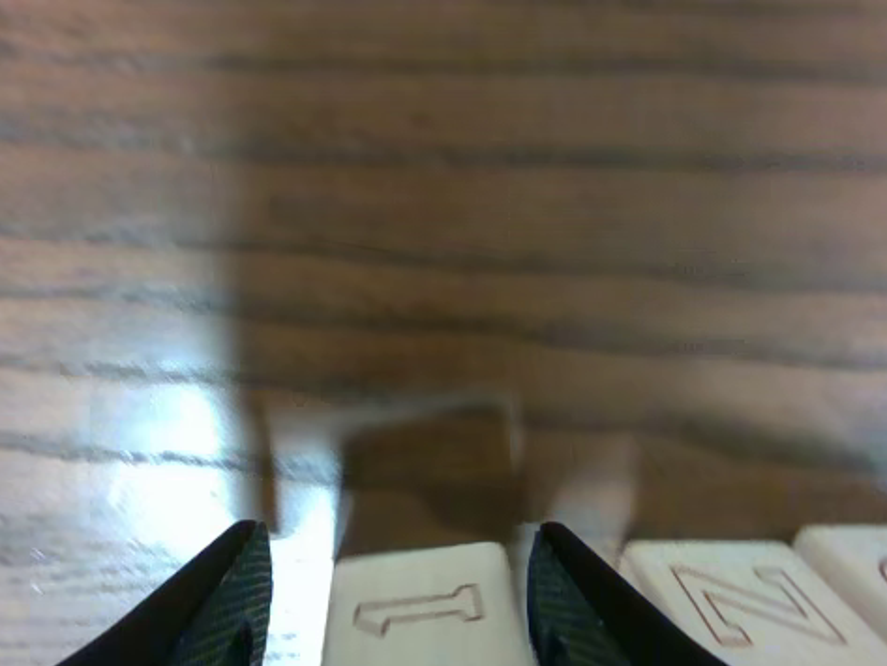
Question: Find the left/right offset of the block seen at x=737, y=591 relative to the tips of the gripper.
A. left 2 inches B. right 2 inches
Answer: B

